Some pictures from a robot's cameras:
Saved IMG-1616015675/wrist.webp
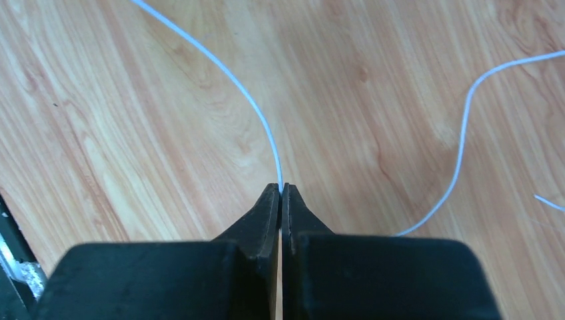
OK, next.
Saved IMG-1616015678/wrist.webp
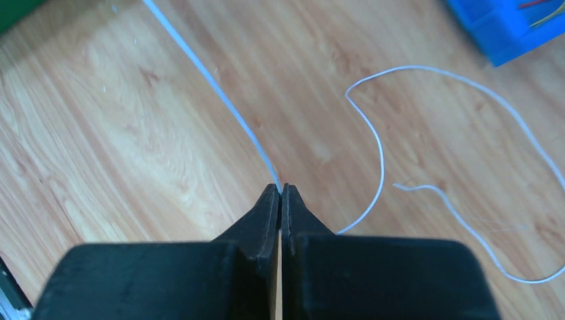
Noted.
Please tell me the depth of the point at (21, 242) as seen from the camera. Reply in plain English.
The distance from the camera to the point at (21, 242) is 25.9 cm.
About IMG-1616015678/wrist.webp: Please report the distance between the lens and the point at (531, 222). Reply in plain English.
The depth of the point at (531, 222) is 26.5 cm.
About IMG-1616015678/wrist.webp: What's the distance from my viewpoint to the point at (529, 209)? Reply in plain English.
The image puts the point at (529, 209) at a depth of 26.6 cm.
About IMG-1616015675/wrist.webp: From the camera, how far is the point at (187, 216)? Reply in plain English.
The camera is separated from the point at (187, 216) by 19.7 cm.
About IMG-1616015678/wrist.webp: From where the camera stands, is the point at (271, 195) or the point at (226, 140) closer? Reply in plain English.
Between the point at (226, 140) and the point at (271, 195), the nearer to the camera turns out to be the point at (271, 195).
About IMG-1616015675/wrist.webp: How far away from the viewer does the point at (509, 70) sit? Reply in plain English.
Relative to the camera, the point at (509, 70) sits at a depth of 18.1 cm.
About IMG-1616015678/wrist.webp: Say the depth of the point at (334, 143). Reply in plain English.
Along the camera's viewing axis, the point at (334, 143) is 26.7 cm out.
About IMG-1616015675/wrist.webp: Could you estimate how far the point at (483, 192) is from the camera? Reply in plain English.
The distance from the camera to the point at (483, 192) is 18.8 cm.
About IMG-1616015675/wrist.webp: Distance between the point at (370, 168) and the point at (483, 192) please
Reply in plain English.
From the point at (370, 168) to the point at (483, 192) it is 7.7 cm.
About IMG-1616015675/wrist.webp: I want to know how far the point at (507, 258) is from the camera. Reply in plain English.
The point at (507, 258) is at a depth of 19.2 cm.
